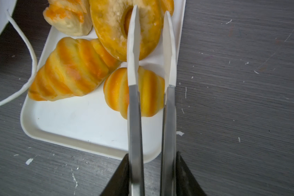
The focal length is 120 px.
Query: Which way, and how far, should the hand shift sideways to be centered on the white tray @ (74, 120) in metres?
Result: 0.119m to the left.
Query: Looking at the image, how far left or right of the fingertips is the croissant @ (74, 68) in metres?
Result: 0.097m to the left.
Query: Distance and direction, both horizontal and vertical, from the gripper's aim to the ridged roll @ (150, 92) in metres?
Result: 0.001m to the left; 0.026m up.
